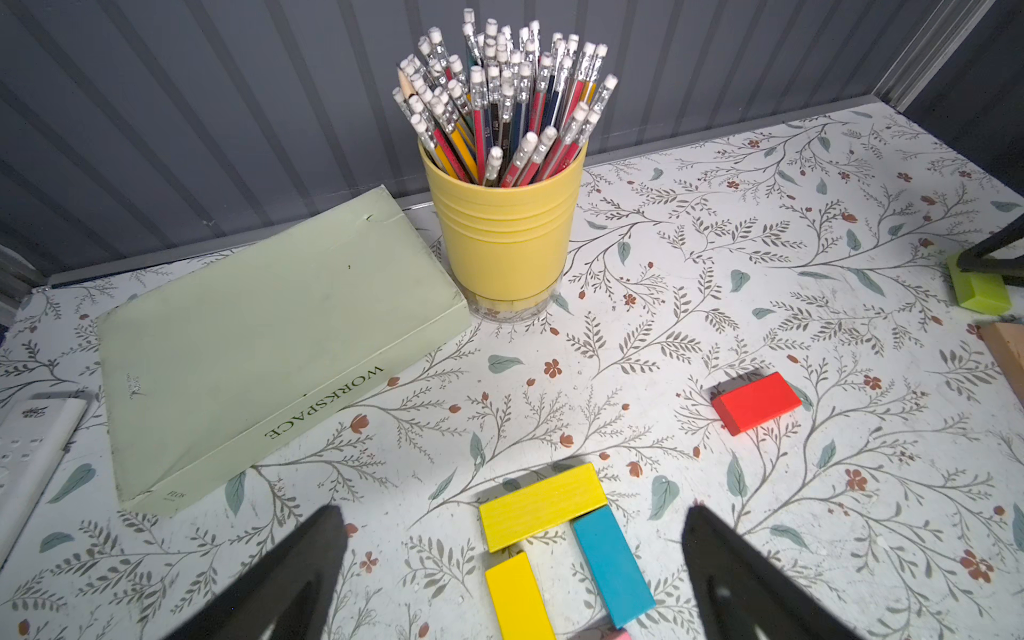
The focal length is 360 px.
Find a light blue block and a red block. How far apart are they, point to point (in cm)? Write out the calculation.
Light blue block: at (620, 581), depth ≈ 23.4 cm
Red block: at (762, 401), depth ≈ 29.0 cm
Difference across the image ≈ 16.4 cm
Depth difference = 29.0 - 23.4 = 5.6 cm
Total distance = √(difference across the image² + depth difference²) = √(16.4² + 5.6²) = 17.3 cm
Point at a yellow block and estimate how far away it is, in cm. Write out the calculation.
Pixel: (563, 496)
Opposite edges: (484, 529), (599, 482)
Size in pixels = √((599 - 484)² + (529 - 482)²) = 124 px
True size ≈ 8.9 cm
Distance from the camera = focal length · true size / size in pixels = 360 · 8.9 / 124 = 25.8 cm
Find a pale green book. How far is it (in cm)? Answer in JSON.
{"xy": [272, 336], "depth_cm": 30.0}
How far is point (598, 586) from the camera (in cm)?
23.6
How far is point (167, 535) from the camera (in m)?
0.265
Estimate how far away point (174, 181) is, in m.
0.384
